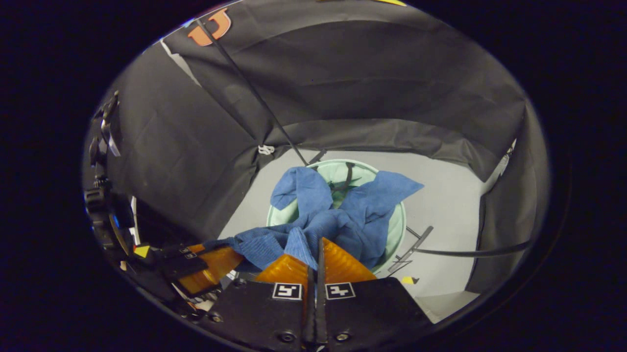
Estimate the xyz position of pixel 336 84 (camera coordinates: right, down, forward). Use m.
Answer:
(0.093, -0.469, 0.556)

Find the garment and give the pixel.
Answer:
(332, 220)

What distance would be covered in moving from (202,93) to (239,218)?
3.226 ft

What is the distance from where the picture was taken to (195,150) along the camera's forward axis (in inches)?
30.60

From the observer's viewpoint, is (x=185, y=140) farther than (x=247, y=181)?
No

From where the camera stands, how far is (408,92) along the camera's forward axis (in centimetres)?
50.3

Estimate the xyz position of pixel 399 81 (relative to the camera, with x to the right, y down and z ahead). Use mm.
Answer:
(354, -467, 461)

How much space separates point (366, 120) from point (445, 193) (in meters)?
0.608

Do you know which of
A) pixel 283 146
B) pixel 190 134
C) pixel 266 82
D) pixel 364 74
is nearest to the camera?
pixel 364 74

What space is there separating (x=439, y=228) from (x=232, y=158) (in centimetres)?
128.5

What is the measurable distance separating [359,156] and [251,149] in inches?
28.58

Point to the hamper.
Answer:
[395,230]

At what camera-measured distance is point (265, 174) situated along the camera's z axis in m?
1.029

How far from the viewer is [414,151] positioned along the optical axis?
2.656 ft

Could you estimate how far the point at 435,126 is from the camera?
0.656 m

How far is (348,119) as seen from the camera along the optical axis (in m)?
0.760

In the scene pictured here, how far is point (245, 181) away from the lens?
1.054 metres

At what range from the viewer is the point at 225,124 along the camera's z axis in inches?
32.46

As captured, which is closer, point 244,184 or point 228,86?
point 228,86
